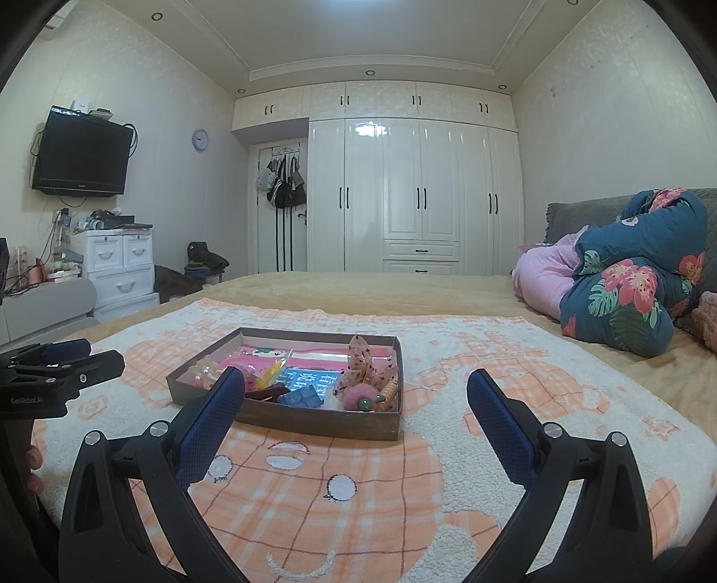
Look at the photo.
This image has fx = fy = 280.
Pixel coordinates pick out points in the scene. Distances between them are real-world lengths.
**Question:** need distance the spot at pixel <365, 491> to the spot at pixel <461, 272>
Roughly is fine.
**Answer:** 2.8m

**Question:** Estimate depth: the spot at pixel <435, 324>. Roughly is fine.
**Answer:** 0.7m

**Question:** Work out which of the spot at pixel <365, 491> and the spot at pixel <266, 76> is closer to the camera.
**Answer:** the spot at pixel <365, 491>

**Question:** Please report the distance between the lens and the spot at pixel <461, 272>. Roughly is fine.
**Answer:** 2.7m

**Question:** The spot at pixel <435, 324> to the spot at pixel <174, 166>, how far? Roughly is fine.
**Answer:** 2.5m

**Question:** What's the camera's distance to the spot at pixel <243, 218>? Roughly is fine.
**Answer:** 3.3m

